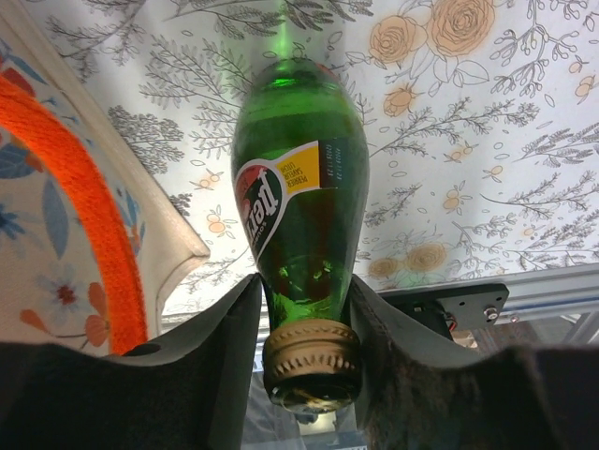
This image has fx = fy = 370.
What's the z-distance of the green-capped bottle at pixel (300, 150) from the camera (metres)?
Close to 0.132 metres.

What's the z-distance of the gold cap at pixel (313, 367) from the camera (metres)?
Close to 0.098 metres.

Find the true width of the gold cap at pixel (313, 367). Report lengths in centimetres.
That'd be about 2.7 centimetres.

